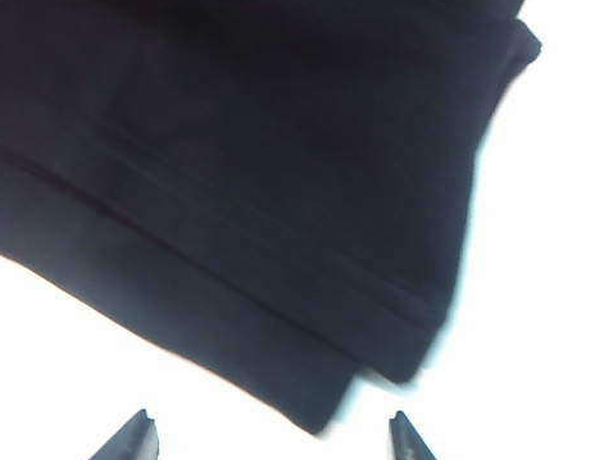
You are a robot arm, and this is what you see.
- Which horizontal and vertical shift centers the end effector on the dark fabric near (x=217, y=130)?
[A] 25 mm right / 13 mm up
[B] 25 mm left / 13 mm up
- B
- How far past the fingertips, in the pointing direction, is the dark fabric near (x=217, y=130)?
[A] 90 mm
[B] 46 mm
- A
